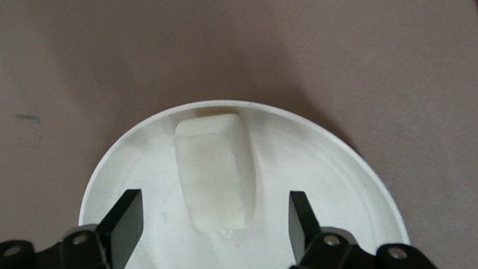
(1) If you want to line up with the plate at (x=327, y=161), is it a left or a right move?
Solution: right
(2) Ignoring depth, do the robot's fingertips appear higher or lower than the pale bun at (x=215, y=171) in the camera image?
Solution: lower
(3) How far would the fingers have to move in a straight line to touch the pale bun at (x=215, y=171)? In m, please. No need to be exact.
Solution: about 0.02 m
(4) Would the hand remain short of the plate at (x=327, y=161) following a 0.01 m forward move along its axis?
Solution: yes
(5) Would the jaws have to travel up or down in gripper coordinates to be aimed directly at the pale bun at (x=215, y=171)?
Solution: up
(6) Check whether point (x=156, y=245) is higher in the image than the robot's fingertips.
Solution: no
